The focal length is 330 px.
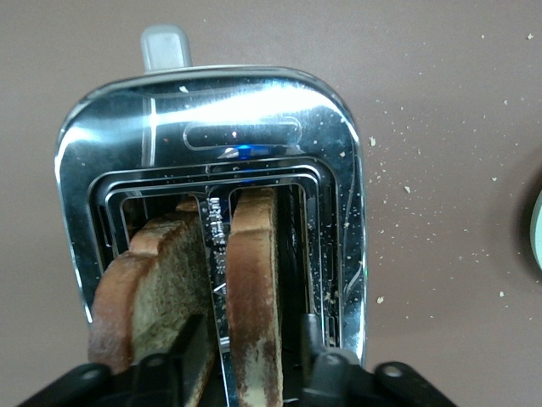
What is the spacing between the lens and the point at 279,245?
0.175 metres

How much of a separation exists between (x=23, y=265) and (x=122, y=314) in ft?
0.975

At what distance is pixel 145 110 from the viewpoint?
0.144 m

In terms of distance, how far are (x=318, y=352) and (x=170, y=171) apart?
99 millimetres

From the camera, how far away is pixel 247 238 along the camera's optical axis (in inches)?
5.29

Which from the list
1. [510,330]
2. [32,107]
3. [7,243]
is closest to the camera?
[32,107]

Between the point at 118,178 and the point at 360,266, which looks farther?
the point at 360,266

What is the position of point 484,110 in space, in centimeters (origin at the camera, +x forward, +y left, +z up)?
(33.5, -22.0, 9.5)

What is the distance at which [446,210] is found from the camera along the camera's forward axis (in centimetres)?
36.0

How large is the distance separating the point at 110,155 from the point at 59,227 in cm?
24.4

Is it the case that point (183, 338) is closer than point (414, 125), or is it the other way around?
point (183, 338)

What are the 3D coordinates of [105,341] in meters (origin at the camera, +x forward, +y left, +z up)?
(0.129, 0.065, -0.054)

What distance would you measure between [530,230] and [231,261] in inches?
15.08

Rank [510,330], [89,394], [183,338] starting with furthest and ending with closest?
[510,330], [183,338], [89,394]

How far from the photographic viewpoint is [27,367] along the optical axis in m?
0.376

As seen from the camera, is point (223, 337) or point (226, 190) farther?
point (223, 337)

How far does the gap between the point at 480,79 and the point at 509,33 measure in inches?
1.85

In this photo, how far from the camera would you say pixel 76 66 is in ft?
0.988

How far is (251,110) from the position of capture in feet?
0.477

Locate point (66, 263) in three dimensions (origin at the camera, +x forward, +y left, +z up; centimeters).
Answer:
(34.8, 21.7, -6.4)

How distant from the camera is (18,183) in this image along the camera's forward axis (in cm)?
32.4

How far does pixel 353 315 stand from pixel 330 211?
0.201ft

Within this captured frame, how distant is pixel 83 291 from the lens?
166 millimetres
